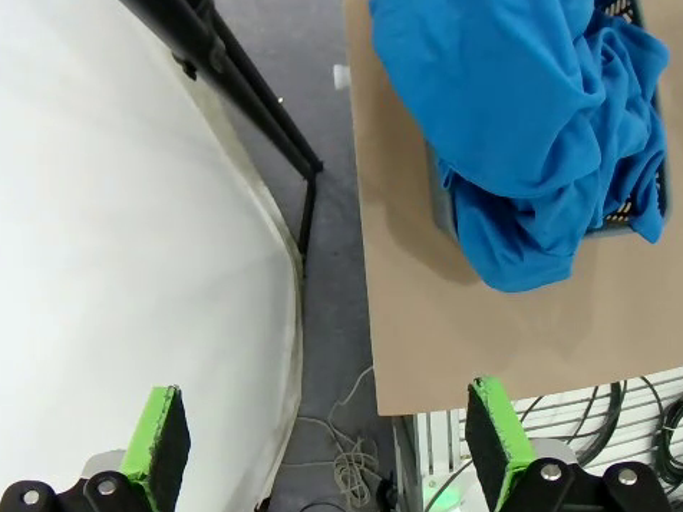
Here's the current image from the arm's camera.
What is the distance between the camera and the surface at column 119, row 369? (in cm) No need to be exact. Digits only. 46
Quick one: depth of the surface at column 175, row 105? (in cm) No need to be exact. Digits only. 115
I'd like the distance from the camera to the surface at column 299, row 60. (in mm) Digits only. 1395
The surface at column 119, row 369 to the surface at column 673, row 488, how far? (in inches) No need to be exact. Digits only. 34
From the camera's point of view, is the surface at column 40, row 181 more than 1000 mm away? no
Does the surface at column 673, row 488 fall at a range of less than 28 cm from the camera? no
